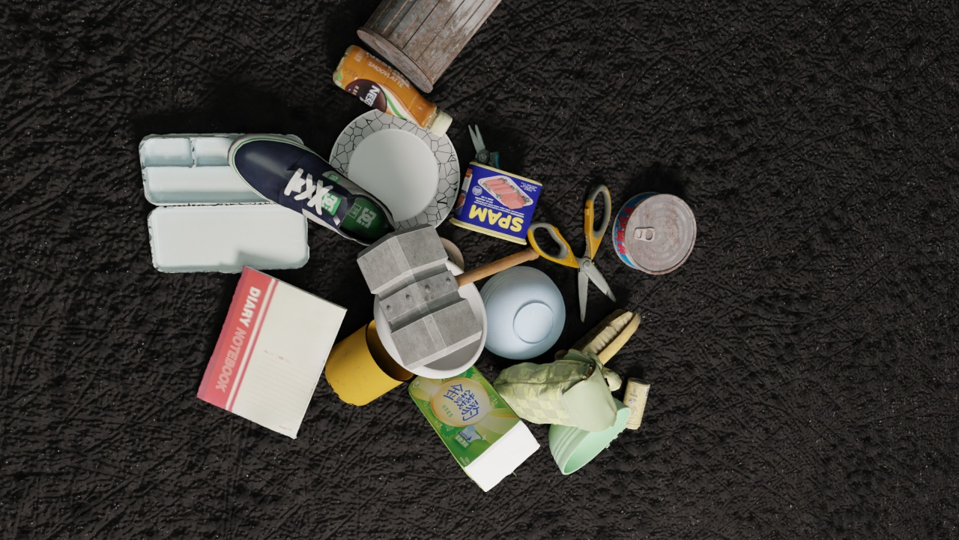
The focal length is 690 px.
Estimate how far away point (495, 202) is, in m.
0.973
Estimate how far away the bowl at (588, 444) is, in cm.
111.1
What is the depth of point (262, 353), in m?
0.944
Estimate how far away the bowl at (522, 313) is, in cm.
106.1
